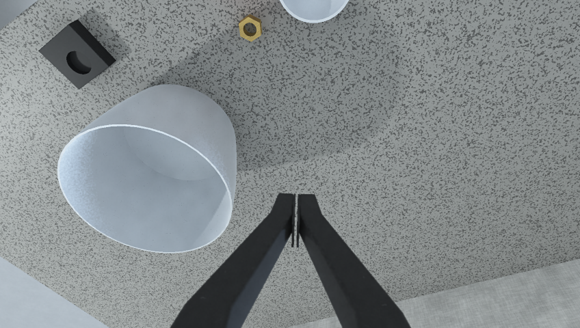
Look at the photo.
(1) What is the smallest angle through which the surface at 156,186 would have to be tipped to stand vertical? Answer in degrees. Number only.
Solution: 11
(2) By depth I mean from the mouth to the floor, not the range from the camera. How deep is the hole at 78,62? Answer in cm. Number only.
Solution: 1
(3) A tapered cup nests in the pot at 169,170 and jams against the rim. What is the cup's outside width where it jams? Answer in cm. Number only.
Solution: 20
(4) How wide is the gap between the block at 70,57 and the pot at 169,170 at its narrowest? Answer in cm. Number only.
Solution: 4
